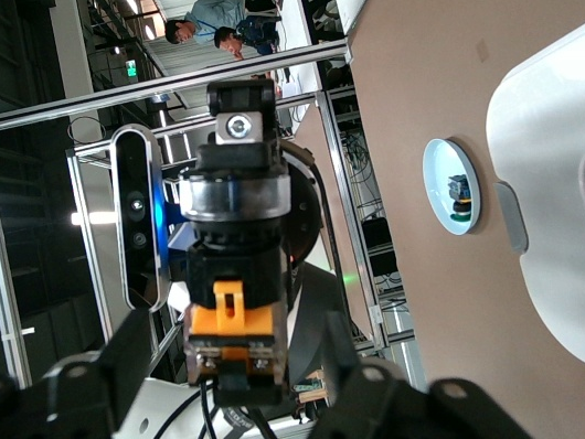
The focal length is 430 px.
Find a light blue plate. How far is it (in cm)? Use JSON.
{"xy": [446, 160], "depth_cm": 78.9}
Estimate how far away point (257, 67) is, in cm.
129.9
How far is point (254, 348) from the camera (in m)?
0.148
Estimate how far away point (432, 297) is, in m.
1.065
